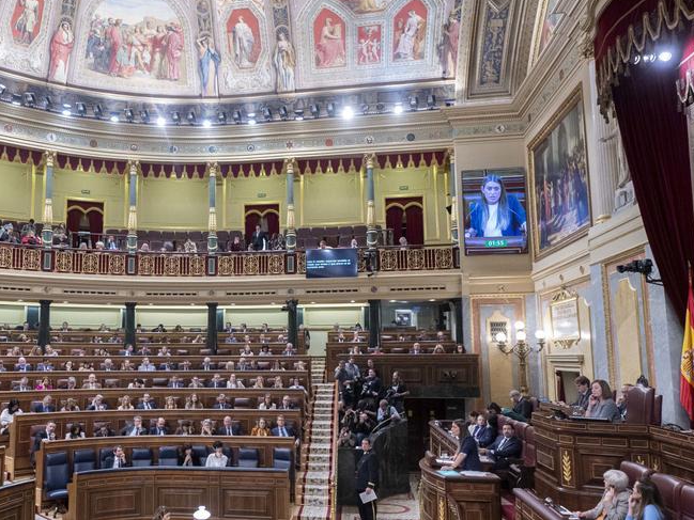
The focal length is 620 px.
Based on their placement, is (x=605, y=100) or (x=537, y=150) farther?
(x=537, y=150)

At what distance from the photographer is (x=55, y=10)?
17.7m

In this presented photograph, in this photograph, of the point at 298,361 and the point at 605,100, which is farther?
the point at 298,361

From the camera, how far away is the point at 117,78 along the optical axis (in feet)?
63.0

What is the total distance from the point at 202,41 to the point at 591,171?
42.9 ft

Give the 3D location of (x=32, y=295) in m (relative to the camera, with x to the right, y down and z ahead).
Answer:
(-8.84, 0.97, 16.14)

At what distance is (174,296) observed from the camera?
1819cm

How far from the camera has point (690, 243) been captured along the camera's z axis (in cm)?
832

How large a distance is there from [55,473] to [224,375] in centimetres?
532

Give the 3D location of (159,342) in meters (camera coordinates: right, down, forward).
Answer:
(-5.80, 2.54, 18.27)

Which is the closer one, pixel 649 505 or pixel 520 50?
pixel 649 505

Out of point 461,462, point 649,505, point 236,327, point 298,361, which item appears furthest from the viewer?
point 236,327

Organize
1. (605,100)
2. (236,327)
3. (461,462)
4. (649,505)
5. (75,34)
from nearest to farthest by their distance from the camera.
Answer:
1. (649,505)
2. (461,462)
3. (605,100)
4. (75,34)
5. (236,327)

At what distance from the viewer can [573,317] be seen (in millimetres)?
13171

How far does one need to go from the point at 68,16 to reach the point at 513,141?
1340 cm

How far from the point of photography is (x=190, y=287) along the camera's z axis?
60.0 ft

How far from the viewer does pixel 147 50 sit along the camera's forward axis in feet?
63.9

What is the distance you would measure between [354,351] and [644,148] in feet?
29.9

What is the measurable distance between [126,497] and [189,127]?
13715 mm

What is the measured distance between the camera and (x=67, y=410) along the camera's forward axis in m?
10.3

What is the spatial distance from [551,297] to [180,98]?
12.7 meters

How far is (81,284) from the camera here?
669 inches

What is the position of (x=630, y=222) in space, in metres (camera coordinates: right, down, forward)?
(4.09, -0.52, 10.04)
